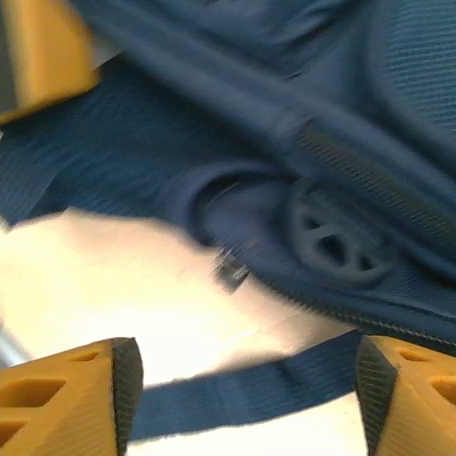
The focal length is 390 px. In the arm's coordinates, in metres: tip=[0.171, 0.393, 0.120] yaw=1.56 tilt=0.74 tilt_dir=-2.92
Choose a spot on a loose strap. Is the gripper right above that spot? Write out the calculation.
Loose strap: at (229, 394)
Where the gripper would land: (298, 341)
Offset right in the picture: about -0.035 m
Offset up in the picture: about -0.024 m
Picture right, in the arm's axes = (cos(yaw), sin(yaw)) = (cos(1.56), sin(1.56)) = (0.011, 1.000)
Picture up, in the arm's axes = (-sin(yaw), cos(yaw)) = (-1.000, 0.011)
Move = offset right * picture right + offset up * picture up = -0.035 * (0.011, 1.000) + (-0.024) * (-1.000, 0.011) = (0.024, -0.035) m
Target = tip + move = (0.171, 0.393) + (0.024, -0.035) = (0.195, 0.358) m
Distance to move = sqrt(0.024^2 + (-0.035)^2) = 0.042 m
Lined up (within 0.02 m)? 0.042 >= 0.02, so no
